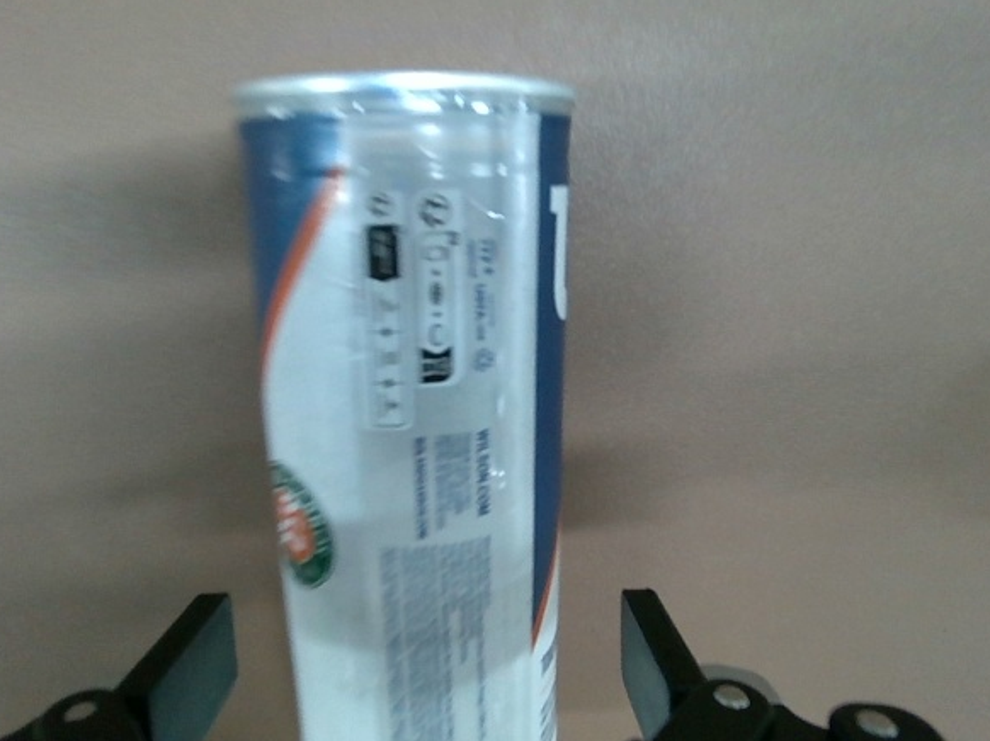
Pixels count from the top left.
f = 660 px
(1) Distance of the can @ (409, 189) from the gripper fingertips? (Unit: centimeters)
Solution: Estimated at 10.1 cm.
